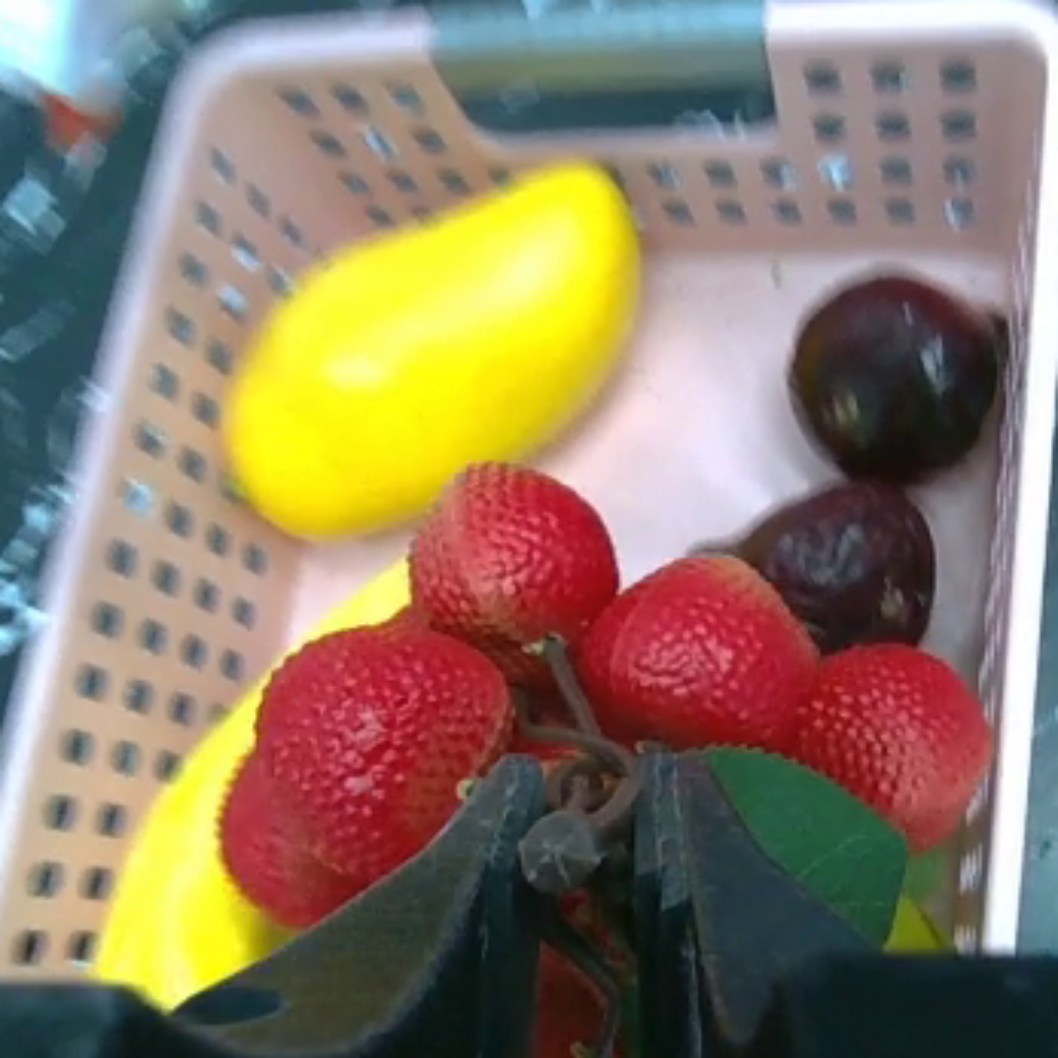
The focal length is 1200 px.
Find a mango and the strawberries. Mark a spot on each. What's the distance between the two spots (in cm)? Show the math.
Mango: at (434, 343), depth ≈ 28.6 cm
Strawberries: at (693, 647), depth ≈ 17.9 cm
Difference across the image ≈ 9.3 cm
Depth difference = 28.6 − 17.9 = 10.7 cm
Total distance = √(difference across the image² + depth difference²) = √(9.3² + 10.7²) = 14.2 cm
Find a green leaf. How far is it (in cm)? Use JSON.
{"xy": [815, 830], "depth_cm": 15.9}
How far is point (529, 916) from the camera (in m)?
0.11
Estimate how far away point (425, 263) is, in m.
0.29
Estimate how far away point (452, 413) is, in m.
0.29
